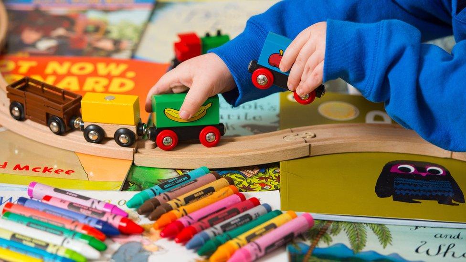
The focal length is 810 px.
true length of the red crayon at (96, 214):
3.6 inches
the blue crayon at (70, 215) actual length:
3.6 inches
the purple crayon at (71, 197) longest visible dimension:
3.7 inches
